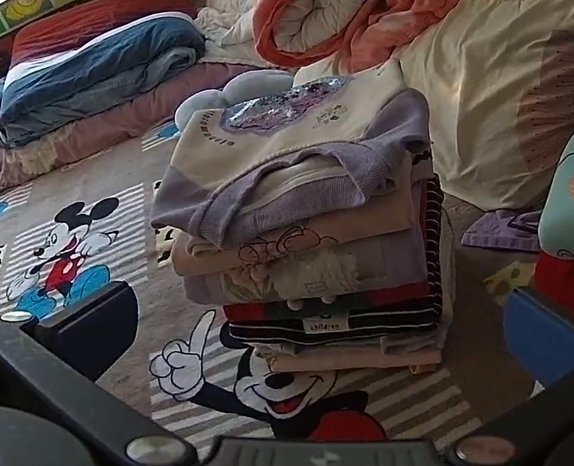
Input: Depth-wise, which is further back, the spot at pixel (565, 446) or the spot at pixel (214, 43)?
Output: spot at pixel (214, 43)
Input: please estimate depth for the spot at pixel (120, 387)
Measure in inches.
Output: 22.3
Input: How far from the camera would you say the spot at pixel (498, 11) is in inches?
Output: 25.6
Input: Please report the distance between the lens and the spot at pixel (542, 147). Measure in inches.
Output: 25.6
